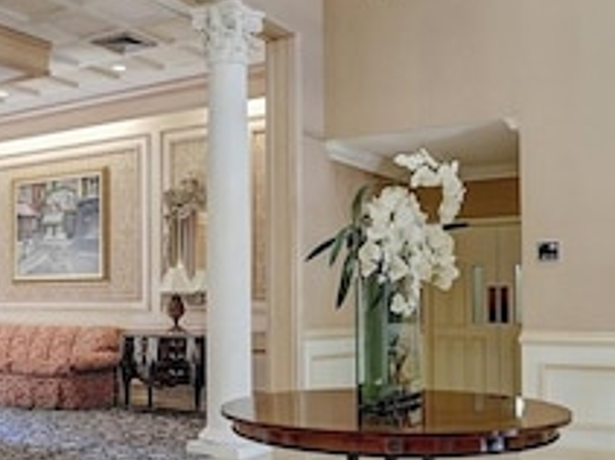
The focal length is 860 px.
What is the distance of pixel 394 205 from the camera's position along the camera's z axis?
10.9ft

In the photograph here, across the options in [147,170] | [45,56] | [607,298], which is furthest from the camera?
[147,170]

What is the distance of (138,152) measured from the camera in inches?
391

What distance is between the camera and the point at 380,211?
330 centimetres

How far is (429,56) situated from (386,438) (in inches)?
181

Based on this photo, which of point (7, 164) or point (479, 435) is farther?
point (7, 164)

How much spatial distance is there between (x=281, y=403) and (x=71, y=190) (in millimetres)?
7525

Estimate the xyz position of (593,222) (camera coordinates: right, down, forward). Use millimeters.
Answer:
(1926, -25, 6191)

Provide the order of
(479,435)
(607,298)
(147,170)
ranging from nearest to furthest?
(479,435), (607,298), (147,170)

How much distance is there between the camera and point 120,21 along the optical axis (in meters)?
7.29

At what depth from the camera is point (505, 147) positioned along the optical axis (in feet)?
24.5

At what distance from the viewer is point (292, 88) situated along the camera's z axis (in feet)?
22.5

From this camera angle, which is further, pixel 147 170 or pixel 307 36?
pixel 147 170

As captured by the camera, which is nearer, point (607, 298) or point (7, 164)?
point (607, 298)

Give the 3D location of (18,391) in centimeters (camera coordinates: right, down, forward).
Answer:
(-321, 179, 913)

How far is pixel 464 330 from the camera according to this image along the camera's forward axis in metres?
8.33

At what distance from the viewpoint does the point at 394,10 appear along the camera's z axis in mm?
6983

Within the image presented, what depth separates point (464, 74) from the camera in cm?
670

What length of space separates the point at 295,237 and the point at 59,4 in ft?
8.51

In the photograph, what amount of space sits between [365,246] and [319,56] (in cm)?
418

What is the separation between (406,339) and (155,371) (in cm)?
589

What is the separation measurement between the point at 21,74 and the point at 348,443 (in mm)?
6314

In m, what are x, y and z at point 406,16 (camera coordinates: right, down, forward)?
(0.72, -1.61, 6.93)
